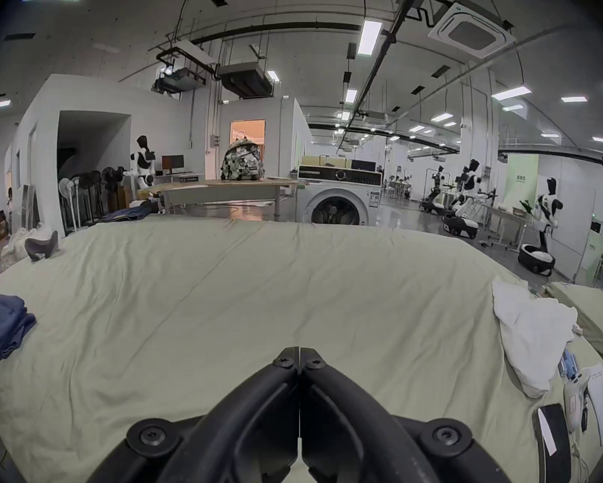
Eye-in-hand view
Question: How far into the scene is the point at (x=291, y=130), counting from the camera (centimetres)? Roughly is fine. Don't use digits.
Answer: five hundred eighty-two centimetres

Question: Distance from the point at (x=429, y=104) to the point at (x=430, y=160) (centimetres)? Roughly is fine. Don't use digits.
Answer: two hundred thirty-five centimetres

Question: Give the range difference of the point at (x=429, y=104) relative to the point at (x=197, y=327). (in centimetres) Roughly is fine. Don't use digits.
Answer: five hundred sixty-two centimetres

Question: What depth would a depth sensor at the camera report for the point at (x=440, y=139) (centimetres)? Roughly is fine. Don't use digits.
Answer: six hundred thirty-four centimetres

Question: I want to know how far the point at (x=479, y=189) is from the camera. (in centimetres) Roughly is fine. Don't use digits.
Answer: three hundred ten centimetres

Question: Is it the case that the point at (x=119, y=288) lies farther from the camera than the point at (x=430, y=160)? (yes/no)
Answer: no

